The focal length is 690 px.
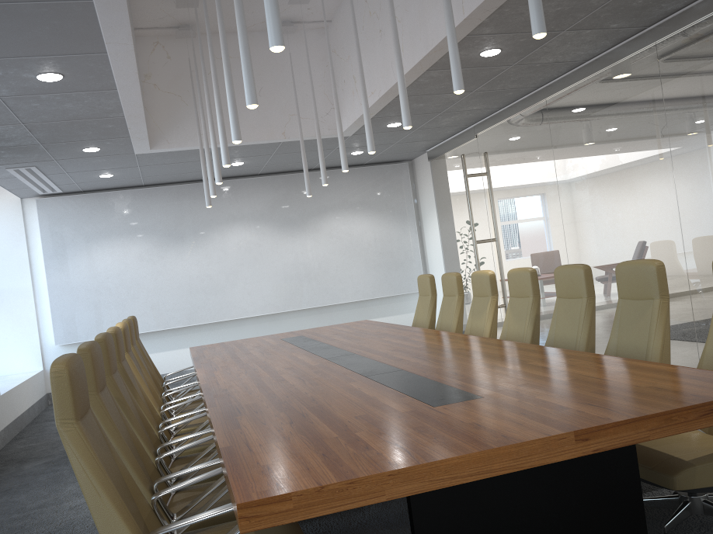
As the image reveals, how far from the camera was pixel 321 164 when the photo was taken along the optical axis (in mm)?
8243

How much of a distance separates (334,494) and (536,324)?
3911 millimetres

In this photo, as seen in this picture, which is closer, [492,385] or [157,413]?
[492,385]

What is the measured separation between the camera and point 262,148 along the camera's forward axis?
1004 centimetres

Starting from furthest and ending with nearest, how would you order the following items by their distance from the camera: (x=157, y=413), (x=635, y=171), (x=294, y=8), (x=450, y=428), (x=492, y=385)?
(x=294, y=8)
(x=635, y=171)
(x=157, y=413)
(x=492, y=385)
(x=450, y=428)

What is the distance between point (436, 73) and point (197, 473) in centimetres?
475

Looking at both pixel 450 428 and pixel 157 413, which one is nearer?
pixel 450 428

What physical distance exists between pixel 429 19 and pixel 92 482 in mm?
5013

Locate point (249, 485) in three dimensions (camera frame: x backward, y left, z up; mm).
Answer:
(-2438, 378, -774)

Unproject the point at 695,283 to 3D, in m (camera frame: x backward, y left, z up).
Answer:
(-6.51, -3.19, -0.16)

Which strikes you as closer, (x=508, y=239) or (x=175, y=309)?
(x=508, y=239)

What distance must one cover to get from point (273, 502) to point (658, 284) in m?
3.12

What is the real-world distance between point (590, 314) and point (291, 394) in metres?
2.38

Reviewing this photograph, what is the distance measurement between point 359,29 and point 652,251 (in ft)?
13.8

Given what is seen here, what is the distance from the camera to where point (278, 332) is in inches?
495

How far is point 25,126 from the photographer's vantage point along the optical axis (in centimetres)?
707

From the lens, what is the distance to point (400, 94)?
5358 millimetres

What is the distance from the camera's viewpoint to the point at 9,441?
28.7 ft

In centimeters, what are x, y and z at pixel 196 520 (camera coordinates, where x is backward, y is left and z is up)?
(-274, 63, -101)

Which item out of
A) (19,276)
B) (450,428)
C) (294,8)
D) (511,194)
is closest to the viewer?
(450,428)

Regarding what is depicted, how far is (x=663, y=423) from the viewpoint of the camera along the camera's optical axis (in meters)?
2.68

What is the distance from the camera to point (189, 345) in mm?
12165

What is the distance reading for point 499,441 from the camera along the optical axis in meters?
2.57
